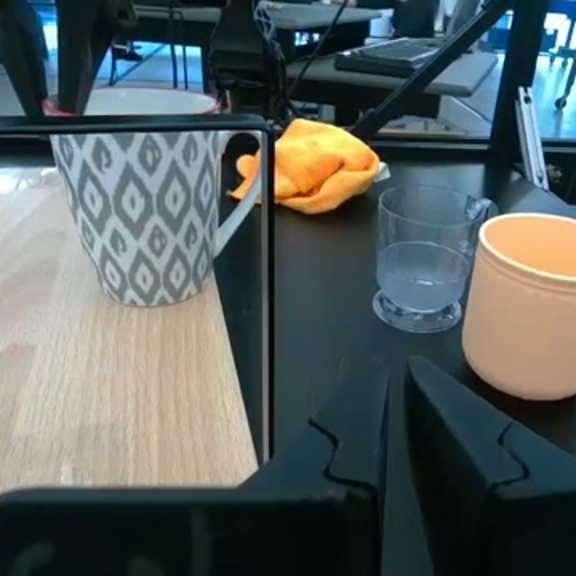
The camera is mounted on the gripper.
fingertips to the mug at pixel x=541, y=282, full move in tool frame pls 8.6cm to the right, 2.8cm down, 14.9cm forward
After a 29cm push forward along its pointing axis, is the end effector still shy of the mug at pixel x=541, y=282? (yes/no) no
